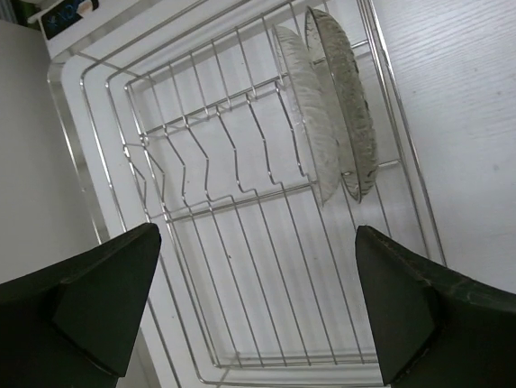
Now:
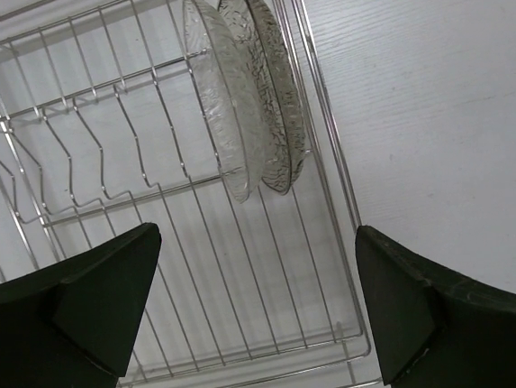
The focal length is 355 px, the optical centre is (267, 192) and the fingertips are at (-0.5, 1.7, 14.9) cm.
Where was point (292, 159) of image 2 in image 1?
[359, 169]
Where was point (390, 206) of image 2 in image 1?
[493, 221]
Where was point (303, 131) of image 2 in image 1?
[375, 142]
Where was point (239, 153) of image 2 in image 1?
[311, 164]
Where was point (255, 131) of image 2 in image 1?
[325, 143]
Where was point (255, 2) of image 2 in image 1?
[327, 25]
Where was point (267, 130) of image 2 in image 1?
[337, 142]
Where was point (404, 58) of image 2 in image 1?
[513, 58]
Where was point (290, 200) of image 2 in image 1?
[378, 210]
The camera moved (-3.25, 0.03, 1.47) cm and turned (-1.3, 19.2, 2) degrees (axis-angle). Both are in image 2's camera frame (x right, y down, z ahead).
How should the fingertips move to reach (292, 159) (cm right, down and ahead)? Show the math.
Match in image 1: (359, 169)
Lens distortion: small
With the camera's turn undone = (359, 169) rotated by (1.3, -19.2, -2) degrees = (237, 161)
Parallax in x = 237 - 292 = -55 px
Pixels from centre = 237 - 267 = -30 px
Depth = (focal length * move right - pixels from centre * move ahead) / parallax = (355 * (-3.25) - (-30) * 1.47) / (-55) = (-1153.75 - (-44.1)) / (-55) = -1109.65 / (-55) = 20.2 cm
Right of the camera = (x - centre x) * depth / focal length = (292 - 267) * 20.2 / 355 = 1.4 cm
Down from the camera = (y - centre y) * depth / focal length = (159 - 192) * 20.2 / 355 = -1.9 cm
From the fingertips = (right, down, depth) - fingertips = (1.4, -1.9, 20.2) - (-0.5, 1.7, 14.9) = (1.9, -3.6, 5.3) cm
Between the fingers? no
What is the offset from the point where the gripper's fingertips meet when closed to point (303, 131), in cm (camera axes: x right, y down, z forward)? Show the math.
Match in image 1: (375, 142)
Lens distortion: small
With the camera's turn undone = (375, 142) rotated by (1.3, -19.2, -2) degrees = (251, 134)
Parallax in x = 251 - 303 = -52 px
Pixels from centre = 251 - 267 = -16 px
Depth = (focal length * move right - pixels from centre * move ahead) / parallax = (355 * (-3.25) - (-16) * 1.47) / (-52) = (-1153.75 - (-23.52)) / (-52) = -1130.23 / (-52) = 21.7 cm
Right of the camera = (x - centre x) * depth / focal length = (303 - 267) * 21.7 / 355 = 2.2 cm
Down from the camera = (y - centre y) * depth / focal length = (131 - 192) * 21.7 / 355 = -3.7 cm
From the fingertips = (right, down, depth) - fingertips = (2.2, -3.7, 21.7) - (-0.5, 1.7, 14.9) = (2.7, -5.4, 6.8) cm
Between the fingers? no
